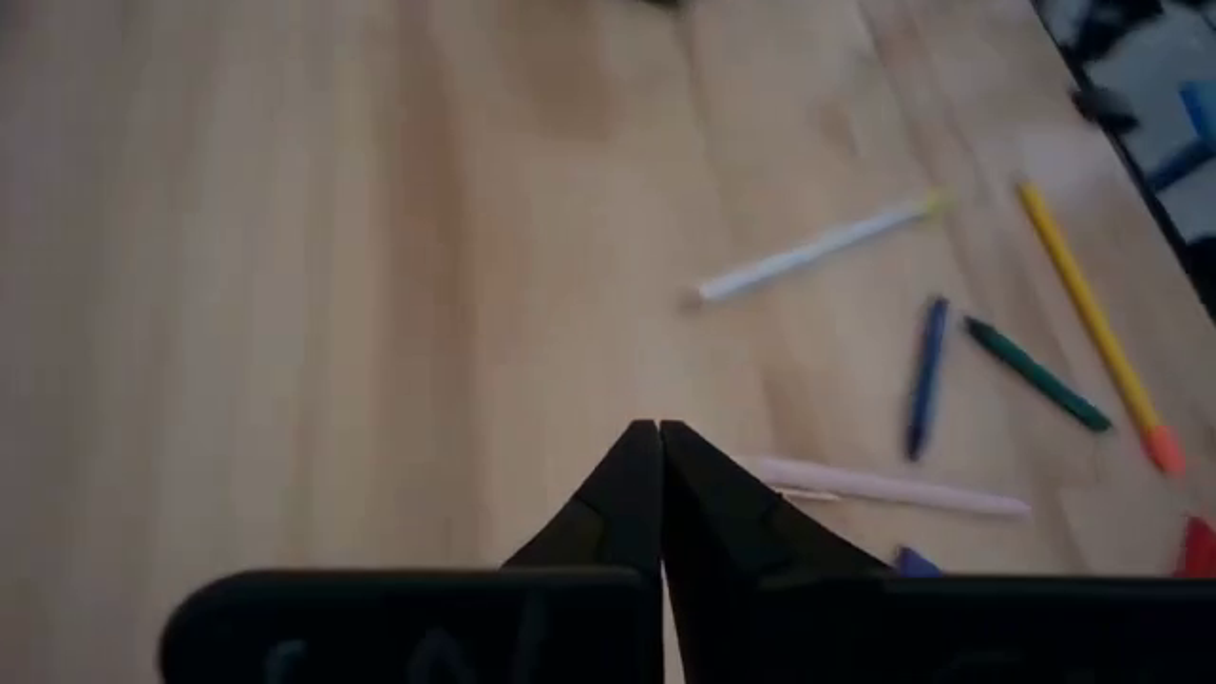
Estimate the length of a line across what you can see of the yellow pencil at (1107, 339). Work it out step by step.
Real span ≈ 17.6 cm
Opposite edges: (1028, 182), (1176, 474)
Span in the image = √((1176 - 1028)² + (474 - 182)²) = 327 px
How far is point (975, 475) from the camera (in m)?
0.258
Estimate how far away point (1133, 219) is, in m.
0.394
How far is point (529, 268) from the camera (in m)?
0.226
